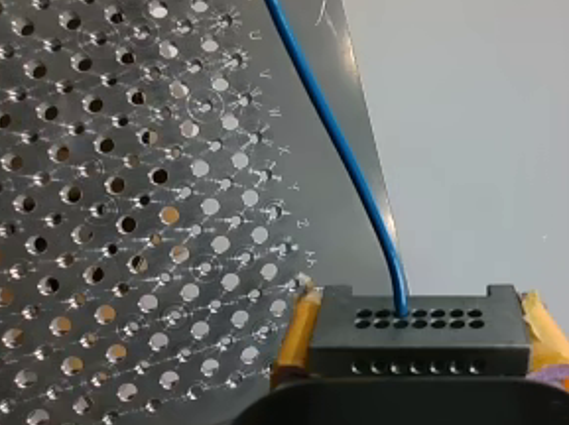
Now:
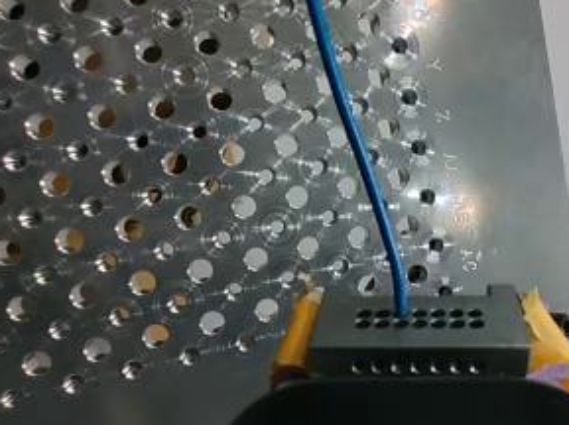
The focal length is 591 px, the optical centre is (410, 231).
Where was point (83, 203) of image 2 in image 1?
[58, 258]
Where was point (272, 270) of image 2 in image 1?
[203, 300]
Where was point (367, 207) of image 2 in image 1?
[272, 249]
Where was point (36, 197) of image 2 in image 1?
[22, 255]
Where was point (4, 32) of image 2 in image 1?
out of view
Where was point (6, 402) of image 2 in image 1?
out of view
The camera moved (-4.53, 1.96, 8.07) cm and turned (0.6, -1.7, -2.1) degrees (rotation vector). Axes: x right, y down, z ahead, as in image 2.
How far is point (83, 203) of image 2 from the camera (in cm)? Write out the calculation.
Match in image 1: (58, 258)
Lens distortion: small
Corrected for the turn = (58, 258) rotated by (-0.6, 1.7, 2.1) degrees = (80, 251)
Shift in y = 251 − 203 = 48 px
Pixels from centre = 251 − 231 = 20 px
Depth = (focal length × move down − pixels from centre × move ahead) ÷ shift = (591 × 1.96 − 20 × 8.07) ÷ 48 = (1158.36 − 161.4) ÷ 48 = 996.96 ÷ 48 = 20.8 cm
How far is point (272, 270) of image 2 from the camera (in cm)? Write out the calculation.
Match in image 1: (203, 300)
Lens distortion: small
Corrected for the turn = (203, 300) rotated by (-0.6, 1.7, 2.1) degrees = (220, 298)
Shift in x = 220 − 272 = -52 px
Pixels from centre = 220 − 410 = -190 px
Depth = (focal length × move right − pixels from centre × move ahead) ÷ shift = (591 × (-4.53) − (-190) × 8.07) ÷ (-52) = (-2677.23 − (-1533.3)) ÷ (-52) = -1143.93 ÷ (-52) = 22.0 cm
